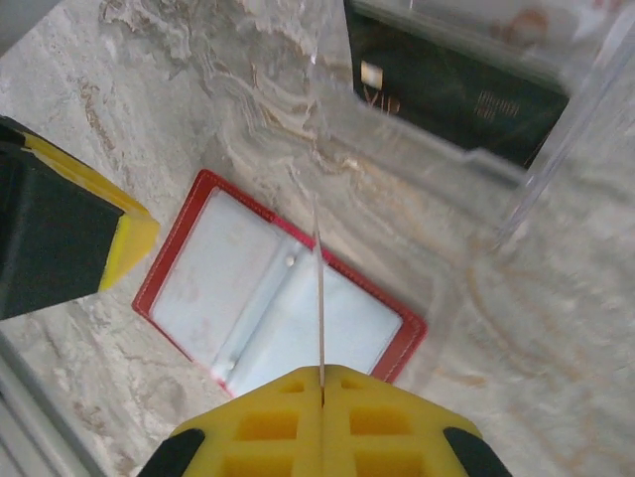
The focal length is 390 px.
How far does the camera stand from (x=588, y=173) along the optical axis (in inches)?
6.26

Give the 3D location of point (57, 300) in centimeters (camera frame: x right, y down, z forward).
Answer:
(-10.0, 2.4, 14.7)

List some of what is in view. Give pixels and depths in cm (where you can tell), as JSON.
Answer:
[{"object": "dark card", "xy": [446, 93], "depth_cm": 14.8}, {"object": "thin card", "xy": [319, 271]}, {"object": "clear tray", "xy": [566, 129]}]

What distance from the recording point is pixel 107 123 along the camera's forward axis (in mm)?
281

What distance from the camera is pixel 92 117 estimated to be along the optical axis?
28.8cm

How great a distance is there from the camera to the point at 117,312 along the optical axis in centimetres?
27.0

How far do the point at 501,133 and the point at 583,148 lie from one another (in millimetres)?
45

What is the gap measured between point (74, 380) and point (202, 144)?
0.662 ft

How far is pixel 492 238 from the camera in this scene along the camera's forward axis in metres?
0.173

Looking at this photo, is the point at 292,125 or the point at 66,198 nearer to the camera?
the point at 66,198

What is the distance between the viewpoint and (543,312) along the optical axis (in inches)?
6.46

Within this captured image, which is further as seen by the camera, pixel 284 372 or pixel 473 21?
pixel 284 372

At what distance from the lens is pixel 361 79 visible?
17.4 centimetres

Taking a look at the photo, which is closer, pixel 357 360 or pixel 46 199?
pixel 46 199

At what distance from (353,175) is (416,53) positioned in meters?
0.071

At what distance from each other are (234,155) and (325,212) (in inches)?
2.76

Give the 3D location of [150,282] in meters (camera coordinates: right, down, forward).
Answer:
(-0.108, 0.028, 0.247)

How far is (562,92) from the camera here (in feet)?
0.386
